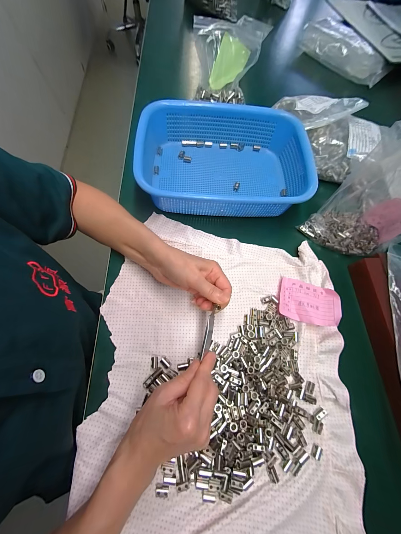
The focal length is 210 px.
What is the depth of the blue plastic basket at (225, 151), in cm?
36.5
